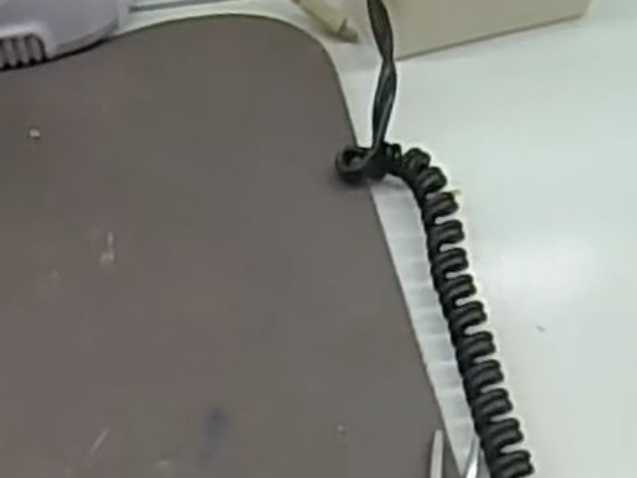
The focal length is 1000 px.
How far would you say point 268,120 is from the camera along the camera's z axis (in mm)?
339

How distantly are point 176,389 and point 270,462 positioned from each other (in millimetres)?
32

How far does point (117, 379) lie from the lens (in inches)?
10.55

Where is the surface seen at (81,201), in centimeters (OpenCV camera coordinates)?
(-7.3, -1.2, 30.7)

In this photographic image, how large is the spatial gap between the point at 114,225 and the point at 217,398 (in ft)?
0.225

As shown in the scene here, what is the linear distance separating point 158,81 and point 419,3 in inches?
3.50

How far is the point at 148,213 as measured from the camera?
0.308 m

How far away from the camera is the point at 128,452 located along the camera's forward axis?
0.252 m

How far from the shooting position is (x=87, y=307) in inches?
11.15

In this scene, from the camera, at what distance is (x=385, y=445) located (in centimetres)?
26.2

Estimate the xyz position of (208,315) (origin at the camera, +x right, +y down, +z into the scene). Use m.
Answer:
(-0.031, 0.022, 0.287)

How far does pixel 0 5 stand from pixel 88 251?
0.313ft

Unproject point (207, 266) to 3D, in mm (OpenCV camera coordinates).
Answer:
(-33, 8, 299)

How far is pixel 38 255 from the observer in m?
0.293

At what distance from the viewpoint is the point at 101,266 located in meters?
0.293

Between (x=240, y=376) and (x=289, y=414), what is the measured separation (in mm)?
17

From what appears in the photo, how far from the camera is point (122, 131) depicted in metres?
0.325

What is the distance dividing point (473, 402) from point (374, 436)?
1.07 inches
